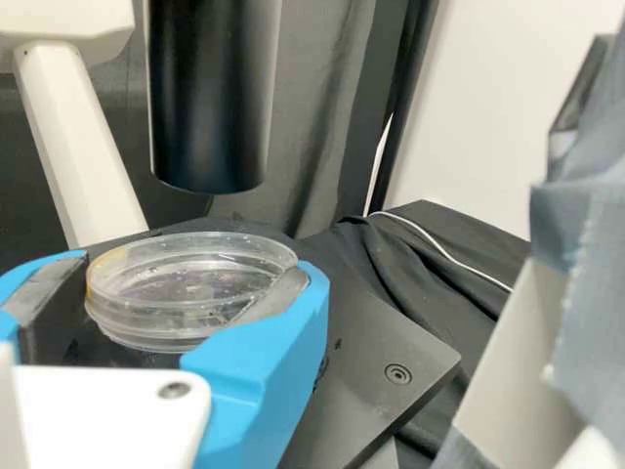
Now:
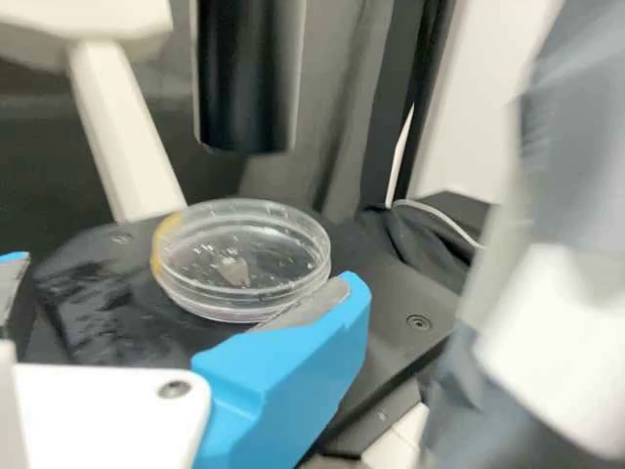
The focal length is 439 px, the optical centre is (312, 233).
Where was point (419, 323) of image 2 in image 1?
[398, 375]
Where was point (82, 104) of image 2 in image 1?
[30, 111]
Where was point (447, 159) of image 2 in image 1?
[425, 169]
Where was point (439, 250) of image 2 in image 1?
[417, 266]
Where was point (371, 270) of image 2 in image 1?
[347, 307]
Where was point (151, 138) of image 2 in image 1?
[109, 151]
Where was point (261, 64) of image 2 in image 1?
[226, 91]
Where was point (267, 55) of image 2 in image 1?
[233, 80]
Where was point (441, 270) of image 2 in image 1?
[418, 286]
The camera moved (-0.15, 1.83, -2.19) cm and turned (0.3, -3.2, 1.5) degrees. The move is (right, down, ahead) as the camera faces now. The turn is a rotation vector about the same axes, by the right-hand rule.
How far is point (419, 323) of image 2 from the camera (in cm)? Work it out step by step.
In image 1: (398, 375)
Lens distortion: small
Corrected for the turn = (398, 375) rotated by (-0.3, 3.2, -1.5) degrees = (428, 377)
Disparity in y = 377 − 323 = 54 px
Pixels from centre = 377 − 233 = 144 px
Depth = (focal length × move down − pixels from centre × move ahead) ÷ disparity = (439 × 1.83 − 144 × (-2.19)) ÷ 54 = (803.37 − (-315.36)) ÷ 54 = 1118.73 ÷ 54 = 20.7 cm
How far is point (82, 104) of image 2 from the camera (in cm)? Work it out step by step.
In image 1: (30, 111)
Lens distortion: small
Corrected for the turn = (30, 111) rotated by (-0.3, 3.2, -1.5) degrees = (61, 124)
Disparity in x = 61 − 82 = -21 px
Pixels from centre = 61 − 312 = -251 px
Depth = (focal length × move right − pixels from centre × move ahead) ÷ disparity = (439 × (-0.15) − (-251) × (-2.19)) ÷ (-21) = (-65.85 − 549.69) ÷ (-21) = -615.54 ÷ (-21) = 29.3 cm
